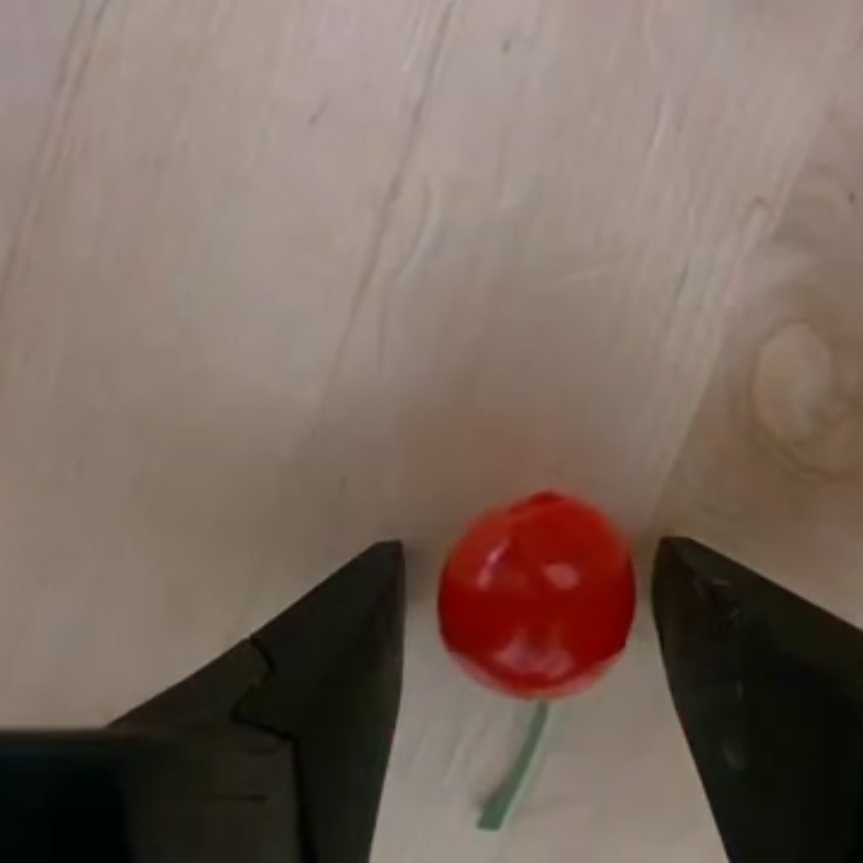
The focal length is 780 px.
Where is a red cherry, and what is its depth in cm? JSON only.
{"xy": [538, 593], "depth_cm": 8.9}
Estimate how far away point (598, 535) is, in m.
0.093
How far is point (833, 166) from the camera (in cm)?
9.3
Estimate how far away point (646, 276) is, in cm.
9.5
